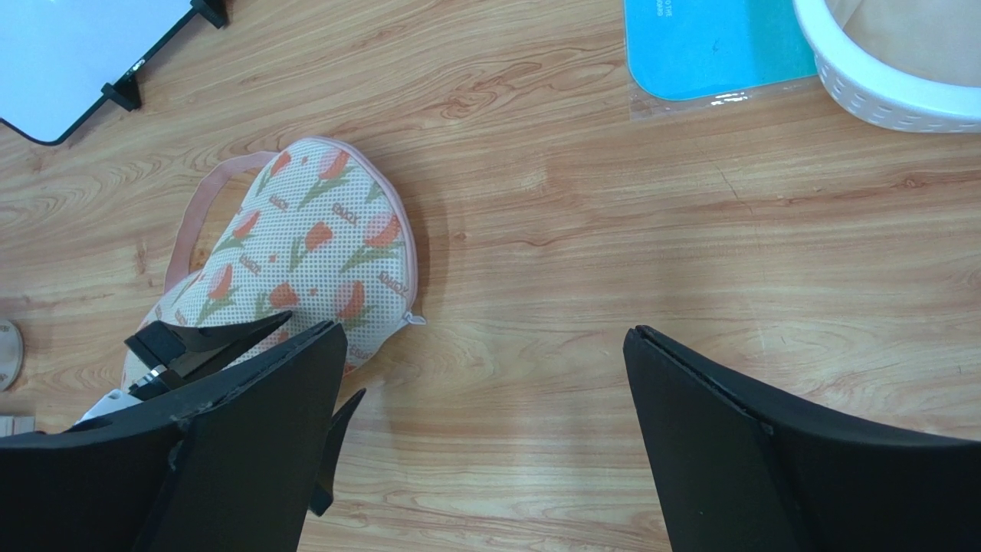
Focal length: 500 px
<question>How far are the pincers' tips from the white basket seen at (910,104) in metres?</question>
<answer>0.189</answer>
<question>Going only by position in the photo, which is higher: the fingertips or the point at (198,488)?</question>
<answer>the fingertips</answer>
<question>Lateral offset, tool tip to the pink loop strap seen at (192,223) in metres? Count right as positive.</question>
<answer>-0.278</answer>
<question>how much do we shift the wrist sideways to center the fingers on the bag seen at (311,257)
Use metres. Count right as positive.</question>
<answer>-0.119</answer>
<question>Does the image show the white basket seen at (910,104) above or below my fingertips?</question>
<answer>above</answer>
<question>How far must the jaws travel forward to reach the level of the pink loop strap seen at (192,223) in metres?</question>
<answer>0.252</answer>
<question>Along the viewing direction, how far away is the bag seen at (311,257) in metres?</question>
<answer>0.340</answer>
